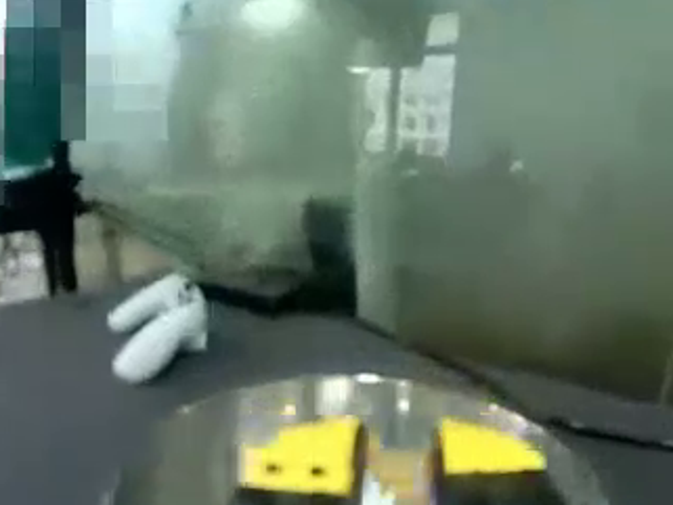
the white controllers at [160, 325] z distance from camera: 41.7 cm
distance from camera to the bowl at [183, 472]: 17.0 cm
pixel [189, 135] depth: 92.0 cm
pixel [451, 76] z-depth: 45.7 cm
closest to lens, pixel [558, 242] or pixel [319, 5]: Pixel [558, 242]
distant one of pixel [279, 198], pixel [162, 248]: Pixel [162, 248]
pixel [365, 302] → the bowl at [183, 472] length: 47.8 cm
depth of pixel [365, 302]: 63.5 cm
